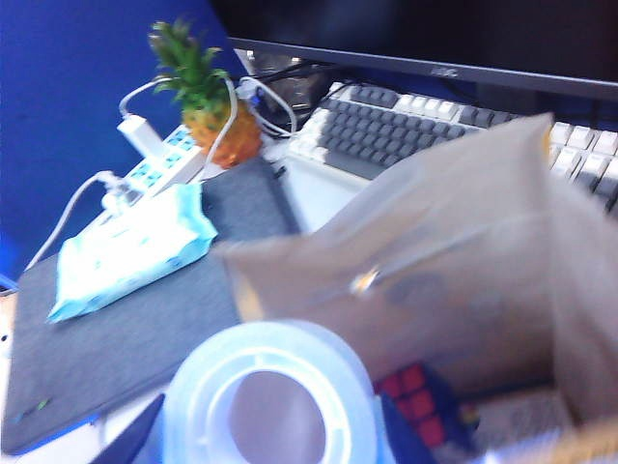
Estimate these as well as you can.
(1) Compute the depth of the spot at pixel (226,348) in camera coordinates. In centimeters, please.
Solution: 11.4 cm
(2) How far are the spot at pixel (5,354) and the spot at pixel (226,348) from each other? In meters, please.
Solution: 0.681 m
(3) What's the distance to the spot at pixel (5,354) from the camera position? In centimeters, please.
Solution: 63.0 cm
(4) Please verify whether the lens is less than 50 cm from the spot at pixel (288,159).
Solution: no
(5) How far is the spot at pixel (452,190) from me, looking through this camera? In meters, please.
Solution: 0.189 m
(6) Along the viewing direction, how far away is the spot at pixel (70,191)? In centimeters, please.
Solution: 70.0 cm
